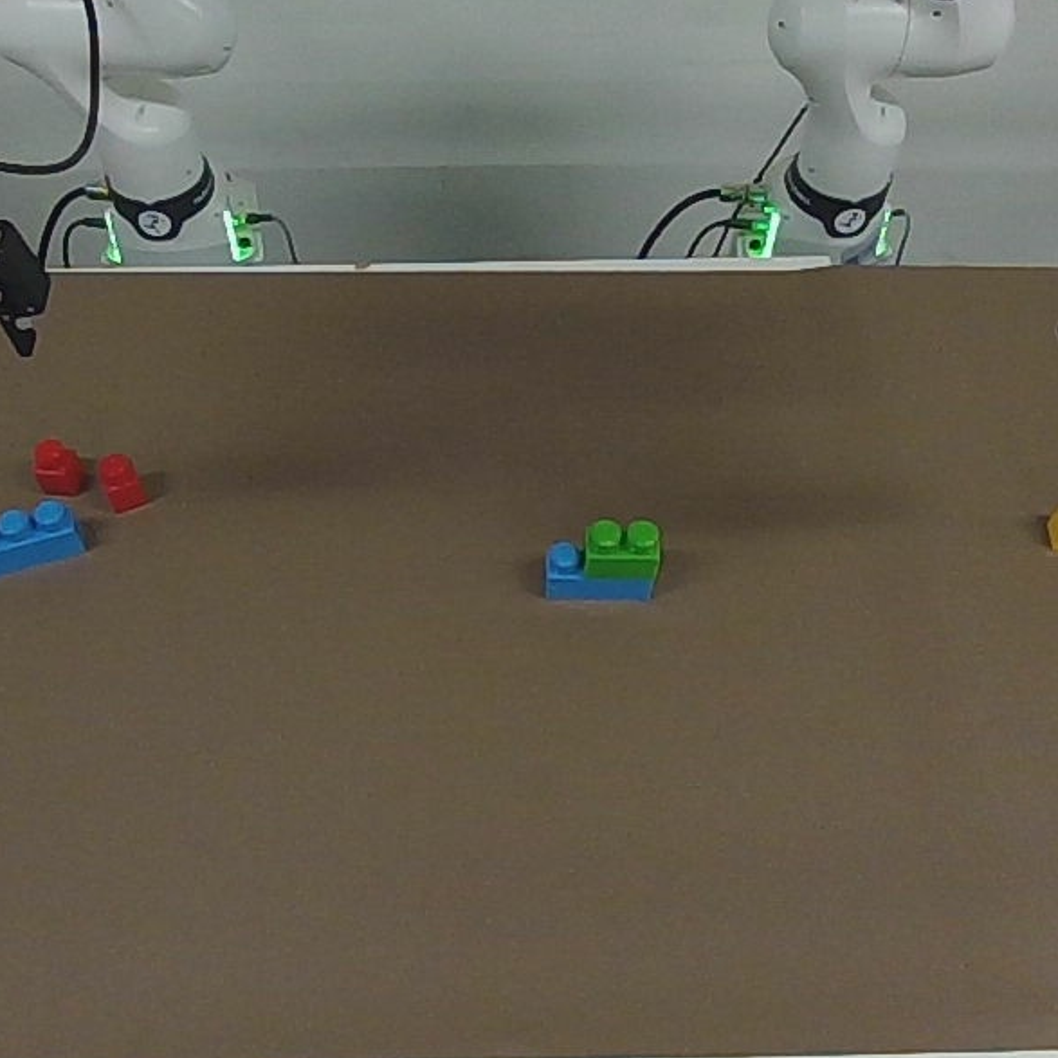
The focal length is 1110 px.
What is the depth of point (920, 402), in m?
1.137
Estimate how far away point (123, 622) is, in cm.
97.9
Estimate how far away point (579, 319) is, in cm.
120.5
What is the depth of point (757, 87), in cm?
179.9
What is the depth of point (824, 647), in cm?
98.0
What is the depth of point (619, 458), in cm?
109.7
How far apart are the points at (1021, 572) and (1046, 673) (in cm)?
10.2
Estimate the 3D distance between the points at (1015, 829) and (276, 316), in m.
0.862
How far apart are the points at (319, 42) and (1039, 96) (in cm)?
118.1
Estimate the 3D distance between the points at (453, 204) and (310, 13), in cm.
41.7
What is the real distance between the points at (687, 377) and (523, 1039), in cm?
65.3
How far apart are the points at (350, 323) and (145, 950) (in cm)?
65.0
